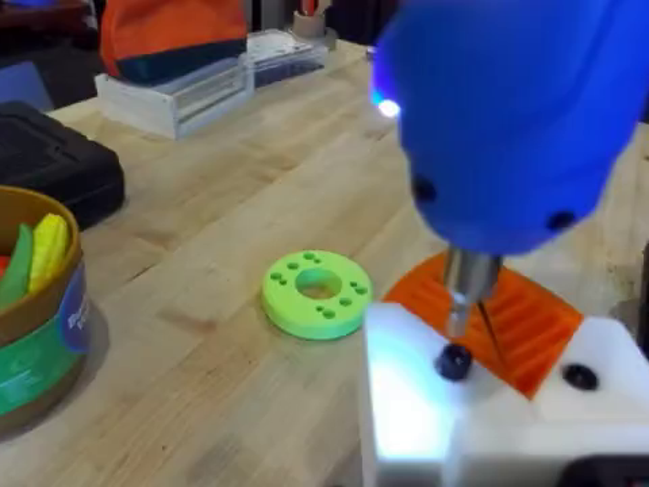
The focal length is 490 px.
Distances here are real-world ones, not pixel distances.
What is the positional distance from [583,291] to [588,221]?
5.21 inches

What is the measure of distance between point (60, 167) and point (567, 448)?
42.9cm

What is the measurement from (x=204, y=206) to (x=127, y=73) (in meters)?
0.207

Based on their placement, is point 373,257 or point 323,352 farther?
point 373,257

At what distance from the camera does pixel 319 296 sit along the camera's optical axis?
40.2 cm

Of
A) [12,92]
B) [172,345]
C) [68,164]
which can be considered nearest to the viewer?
[172,345]

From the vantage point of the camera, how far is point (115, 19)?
1.797 ft

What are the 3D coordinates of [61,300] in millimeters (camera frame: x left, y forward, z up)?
(143, 274, -31)

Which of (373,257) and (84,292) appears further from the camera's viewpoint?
(373,257)

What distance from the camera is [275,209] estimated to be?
0.507 m

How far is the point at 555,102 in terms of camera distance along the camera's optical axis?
0.071m

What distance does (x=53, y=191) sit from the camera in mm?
411

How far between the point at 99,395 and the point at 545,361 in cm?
28.2

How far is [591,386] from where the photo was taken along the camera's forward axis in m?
0.132

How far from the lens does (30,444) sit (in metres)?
0.292

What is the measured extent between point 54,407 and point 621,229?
21.93 inches

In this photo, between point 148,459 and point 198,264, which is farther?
point 198,264

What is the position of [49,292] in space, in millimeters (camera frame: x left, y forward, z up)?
(143, 262, -26)

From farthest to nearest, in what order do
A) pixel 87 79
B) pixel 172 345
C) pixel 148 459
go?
pixel 87 79, pixel 172 345, pixel 148 459

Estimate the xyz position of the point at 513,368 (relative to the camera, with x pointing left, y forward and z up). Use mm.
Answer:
(-54, 139, -36)

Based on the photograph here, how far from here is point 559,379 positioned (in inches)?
5.26

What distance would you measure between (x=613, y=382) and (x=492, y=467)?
0.164 ft

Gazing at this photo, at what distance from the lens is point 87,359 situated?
34.1cm
